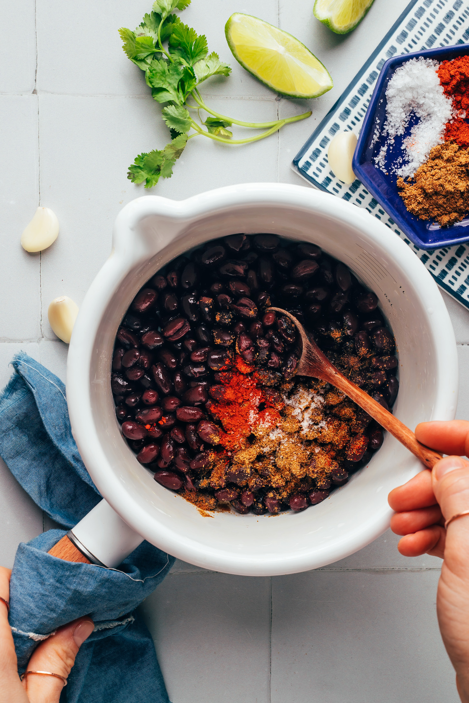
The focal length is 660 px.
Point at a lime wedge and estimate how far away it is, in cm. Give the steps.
Position in the image: (275, 57)
Endpoints: (226, 23), (325, 92)
Size in pixels = sqrt((325 - 226)^2 + (92 - 23)^2) = 121 px
Physical size ≈ 6.3 cm
Distance = focal length * physical size / size in pixels = 660 * 6.3 / 121 = 34.4 cm
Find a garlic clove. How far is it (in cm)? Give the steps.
Position in the image: (342, 155)
Endpoints: (342, 132), (342, 181)
Size in pixels = 181 - 132 = 49 px
Physical size ≈ 2.5 cm
Distance = focal length * physical size / size in pixels = 660 * 2.5 / 49 = 33.7 cm
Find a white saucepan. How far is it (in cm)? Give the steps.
Position in the image: (252, 532)
Endpoints: (117, 563), (354, 209)
Size in pixels = sqrt((354 - 117)^2 + (563 - 209)^2) = 426 px
Physical size ≈ 17.7 cm
Distance = focal length * physical size / size in pixels = 660 * 17.7 / 426 = 27.4 cm
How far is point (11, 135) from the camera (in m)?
0.354
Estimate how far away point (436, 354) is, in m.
0.268
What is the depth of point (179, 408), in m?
0.303
